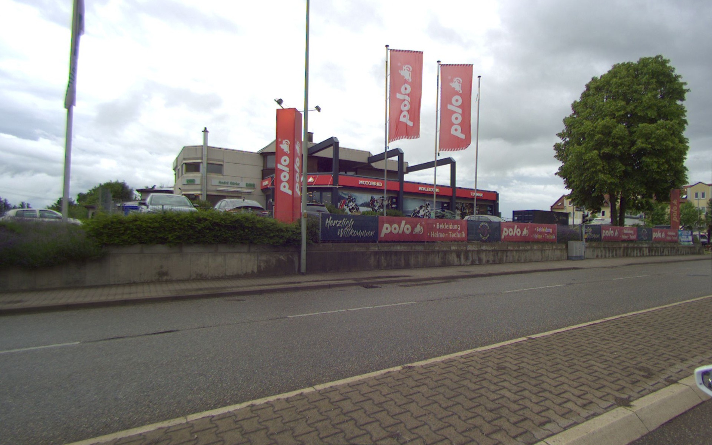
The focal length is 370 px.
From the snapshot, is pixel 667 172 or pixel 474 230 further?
pixel 667 172

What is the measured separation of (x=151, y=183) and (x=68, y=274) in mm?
71981

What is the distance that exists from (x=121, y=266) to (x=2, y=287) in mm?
2358

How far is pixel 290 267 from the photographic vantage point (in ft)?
40.8

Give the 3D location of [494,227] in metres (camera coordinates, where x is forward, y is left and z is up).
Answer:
(18.21, -6.75, -0.11)

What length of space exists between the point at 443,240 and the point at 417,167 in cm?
2885

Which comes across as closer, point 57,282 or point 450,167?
point 57,282

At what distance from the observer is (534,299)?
26.5ft

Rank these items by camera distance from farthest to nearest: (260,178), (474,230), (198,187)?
1. (260,178)
2. (198,187)
3. (474,230)

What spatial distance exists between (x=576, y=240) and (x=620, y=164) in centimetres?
1720

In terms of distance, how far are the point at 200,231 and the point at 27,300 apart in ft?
13.8

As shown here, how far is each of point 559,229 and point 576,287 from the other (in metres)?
13.0

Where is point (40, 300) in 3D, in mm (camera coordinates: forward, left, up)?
(7503, 6545, -1485)

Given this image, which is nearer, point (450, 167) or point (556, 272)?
point (556, 272)

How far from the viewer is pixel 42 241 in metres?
8.89

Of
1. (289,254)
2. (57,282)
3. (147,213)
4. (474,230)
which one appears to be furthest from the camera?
(474,230)

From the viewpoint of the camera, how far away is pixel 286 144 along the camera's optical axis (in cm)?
1328

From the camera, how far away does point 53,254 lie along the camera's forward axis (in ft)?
29.3

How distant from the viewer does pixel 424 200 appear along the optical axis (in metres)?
37.8

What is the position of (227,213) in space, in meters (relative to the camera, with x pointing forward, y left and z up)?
(11.44, 4.12, 0.34)

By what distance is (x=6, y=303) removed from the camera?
7168 millimetres

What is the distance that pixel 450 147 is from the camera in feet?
55.7

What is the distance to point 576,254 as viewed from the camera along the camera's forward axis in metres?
21.5
